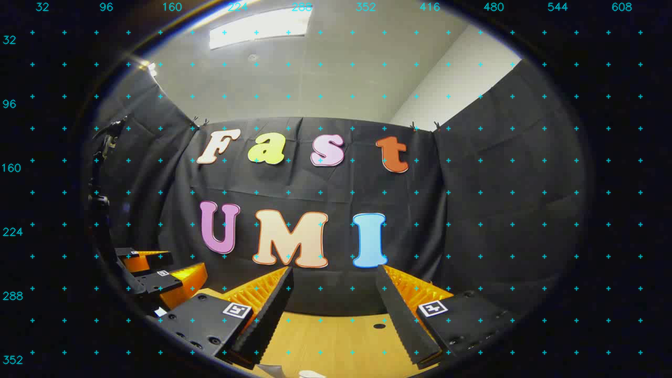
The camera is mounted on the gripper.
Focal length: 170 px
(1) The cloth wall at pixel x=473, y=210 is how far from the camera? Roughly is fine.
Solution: Approx. 67 cm.
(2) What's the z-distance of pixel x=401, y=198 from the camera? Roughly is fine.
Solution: Approx. 90 cm.
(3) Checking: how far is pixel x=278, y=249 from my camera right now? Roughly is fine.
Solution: Approx. 74 cm.
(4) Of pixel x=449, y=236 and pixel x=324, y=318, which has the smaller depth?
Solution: Pixel x=324, y=318.
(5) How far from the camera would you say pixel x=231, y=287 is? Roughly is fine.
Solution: Approx. 64 cm.
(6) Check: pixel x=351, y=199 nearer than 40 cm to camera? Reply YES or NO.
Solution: NO.
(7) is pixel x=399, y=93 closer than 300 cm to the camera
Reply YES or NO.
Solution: YES.
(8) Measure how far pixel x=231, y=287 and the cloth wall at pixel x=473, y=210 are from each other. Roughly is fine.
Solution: Approx. 138 cm.
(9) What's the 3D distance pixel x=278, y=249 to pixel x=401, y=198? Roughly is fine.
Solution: Approx. 71 cm.
